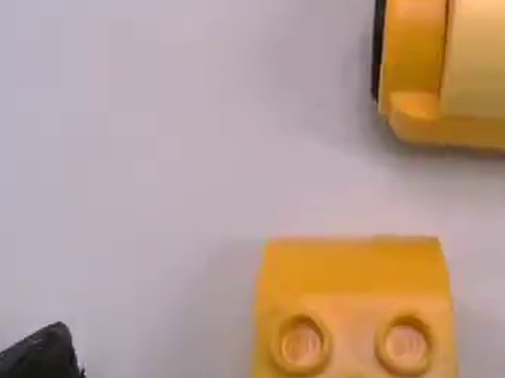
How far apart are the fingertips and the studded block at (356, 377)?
0.8 centimetres.
